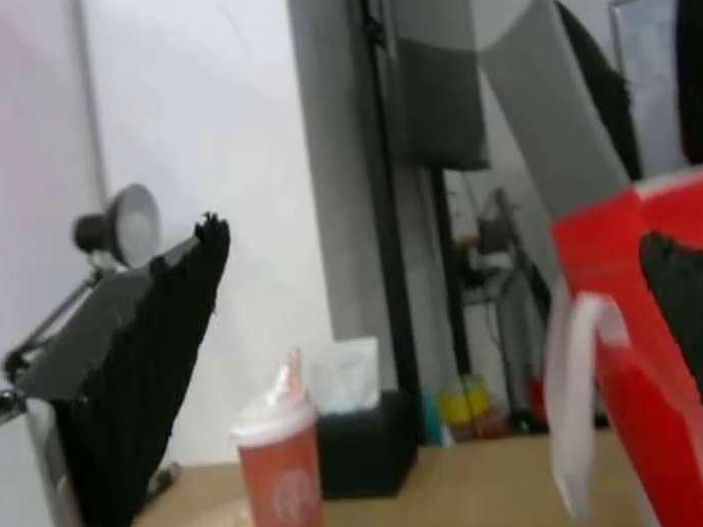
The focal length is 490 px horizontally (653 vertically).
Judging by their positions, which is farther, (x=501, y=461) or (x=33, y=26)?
(x=33, y=26)

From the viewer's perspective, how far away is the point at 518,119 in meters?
1.87

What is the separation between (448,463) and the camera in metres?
0.80

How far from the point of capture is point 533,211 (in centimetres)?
260.0

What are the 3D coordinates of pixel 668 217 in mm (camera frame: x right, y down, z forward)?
(147, -16, 213)

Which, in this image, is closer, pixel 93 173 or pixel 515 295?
pixel 93 173

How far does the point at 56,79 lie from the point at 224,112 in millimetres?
444

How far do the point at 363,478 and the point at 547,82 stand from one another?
4.266ft

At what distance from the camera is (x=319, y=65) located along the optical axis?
39.85 inches

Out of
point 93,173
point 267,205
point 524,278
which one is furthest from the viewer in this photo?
point 524,278

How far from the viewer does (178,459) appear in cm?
113.3

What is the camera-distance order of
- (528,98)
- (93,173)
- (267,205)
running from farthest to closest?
(528,98), (93,173), (267,205)

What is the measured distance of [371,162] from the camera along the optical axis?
1007mm

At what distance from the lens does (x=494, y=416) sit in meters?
1.09

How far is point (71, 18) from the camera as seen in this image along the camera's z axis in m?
1.14

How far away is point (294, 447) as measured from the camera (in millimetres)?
481

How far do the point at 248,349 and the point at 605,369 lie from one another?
2.776 ft

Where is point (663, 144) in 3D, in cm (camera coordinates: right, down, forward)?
(152.4, -43.7, 224.5)

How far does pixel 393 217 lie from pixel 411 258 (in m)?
0.26

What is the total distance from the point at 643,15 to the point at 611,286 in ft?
8.24

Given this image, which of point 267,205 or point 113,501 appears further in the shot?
point 267,205

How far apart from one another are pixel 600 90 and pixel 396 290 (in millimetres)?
1064

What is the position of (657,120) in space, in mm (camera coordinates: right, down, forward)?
(1498, -522, 2242)
